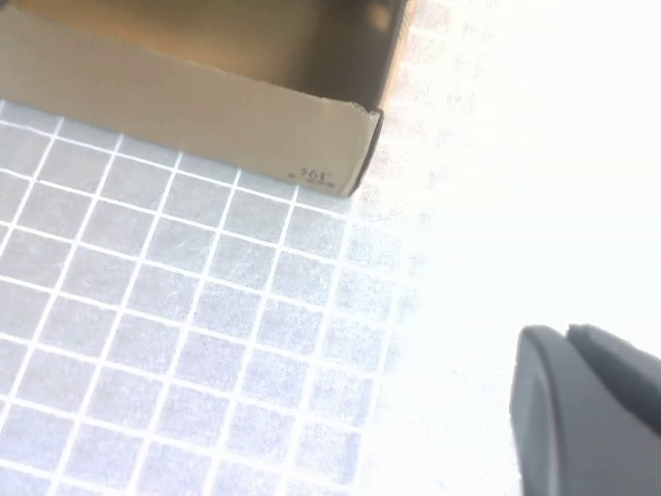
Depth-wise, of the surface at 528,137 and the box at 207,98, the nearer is the box at 207,98.
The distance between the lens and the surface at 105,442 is 17 inches.
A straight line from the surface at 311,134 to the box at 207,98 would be 3 inches long.
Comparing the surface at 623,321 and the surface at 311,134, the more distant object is the surface at 623,321.
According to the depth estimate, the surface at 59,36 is 15 inches from the camera.
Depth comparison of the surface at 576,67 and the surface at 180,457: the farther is the surface at 576,67.
